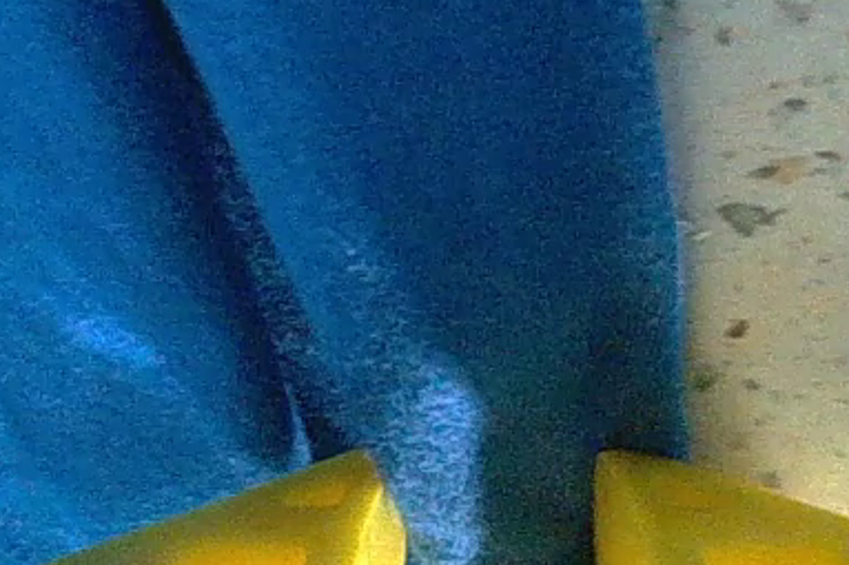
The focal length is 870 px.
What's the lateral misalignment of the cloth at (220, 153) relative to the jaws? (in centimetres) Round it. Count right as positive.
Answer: -3
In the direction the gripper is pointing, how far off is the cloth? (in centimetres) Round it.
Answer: 1
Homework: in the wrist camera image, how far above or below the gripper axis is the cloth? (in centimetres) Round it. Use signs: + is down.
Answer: -4
